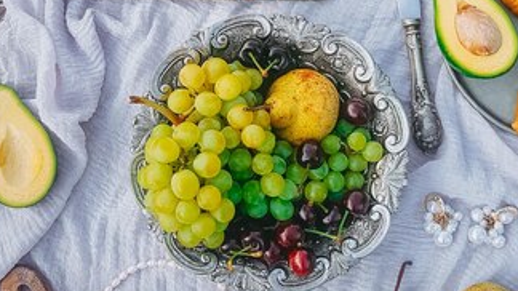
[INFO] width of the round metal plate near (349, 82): 22 centimeters
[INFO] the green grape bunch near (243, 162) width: 13 centimeters
